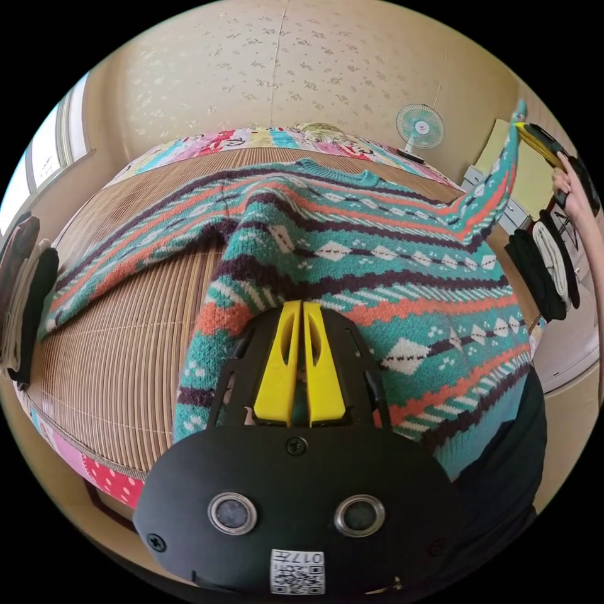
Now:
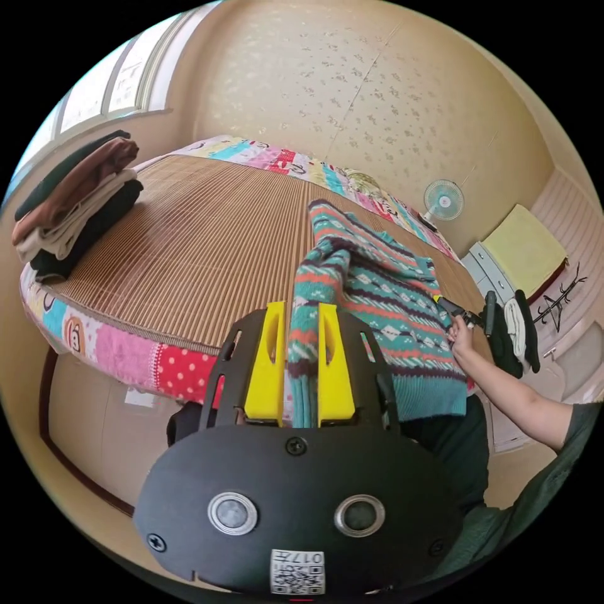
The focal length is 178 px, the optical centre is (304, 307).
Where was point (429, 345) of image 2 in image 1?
[483, 333]
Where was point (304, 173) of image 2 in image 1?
[244, 142]
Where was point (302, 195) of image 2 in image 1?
[235, 164]
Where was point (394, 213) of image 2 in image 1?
[369, 152]
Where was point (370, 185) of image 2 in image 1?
[331, 131]
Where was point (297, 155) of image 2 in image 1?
[237, 131]
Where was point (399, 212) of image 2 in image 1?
[375, 151]
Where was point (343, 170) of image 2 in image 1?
[295, 127]
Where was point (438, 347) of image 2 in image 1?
[494, 330]
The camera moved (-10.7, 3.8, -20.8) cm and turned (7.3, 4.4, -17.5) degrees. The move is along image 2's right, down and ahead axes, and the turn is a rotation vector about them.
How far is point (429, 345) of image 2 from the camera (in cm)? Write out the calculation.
In image 1: (483, 333)
Lens distortion: too large to triangulate
Estimated depth ≈ 39.2 cm
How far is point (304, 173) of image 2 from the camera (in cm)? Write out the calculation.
In image 1: (244, 142)
Lens distortion: too large to triangulate
Estimated depth ≈ 91.0 cm
